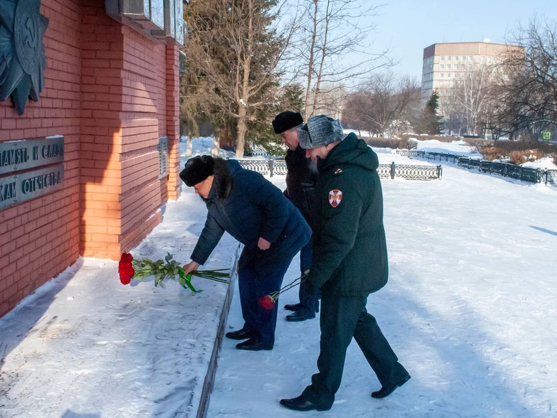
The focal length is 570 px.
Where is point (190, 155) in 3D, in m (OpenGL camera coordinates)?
(-4.65, 2.83, -30.04)

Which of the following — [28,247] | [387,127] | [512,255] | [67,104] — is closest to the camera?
[28,247]

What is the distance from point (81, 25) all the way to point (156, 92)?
244 centimetres

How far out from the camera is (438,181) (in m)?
20.4

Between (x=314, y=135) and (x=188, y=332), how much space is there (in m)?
1.56

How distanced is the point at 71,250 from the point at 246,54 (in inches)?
801

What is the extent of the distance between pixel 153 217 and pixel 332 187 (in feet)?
14.4

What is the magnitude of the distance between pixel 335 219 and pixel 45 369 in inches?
69.7

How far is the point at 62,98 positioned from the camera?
4862mm

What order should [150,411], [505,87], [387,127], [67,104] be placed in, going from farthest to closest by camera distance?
[387,127] > [505,87] > [67,104] > [150,411]

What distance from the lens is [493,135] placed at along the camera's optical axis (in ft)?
116

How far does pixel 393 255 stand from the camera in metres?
8.09

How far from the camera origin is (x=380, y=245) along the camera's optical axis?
3192mm

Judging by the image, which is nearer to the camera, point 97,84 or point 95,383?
point 95,383

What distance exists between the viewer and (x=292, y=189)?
5.06m

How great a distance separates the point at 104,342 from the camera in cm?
352

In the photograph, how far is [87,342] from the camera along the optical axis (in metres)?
3.49

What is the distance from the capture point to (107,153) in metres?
5.38

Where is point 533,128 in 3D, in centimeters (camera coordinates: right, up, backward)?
(1461, 461, -3292)

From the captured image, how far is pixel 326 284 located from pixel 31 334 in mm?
1880

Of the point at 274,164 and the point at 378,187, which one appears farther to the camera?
the point at 274,164

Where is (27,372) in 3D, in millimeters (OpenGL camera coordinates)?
(-1349, -874, -3047)

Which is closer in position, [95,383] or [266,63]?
[95,383]
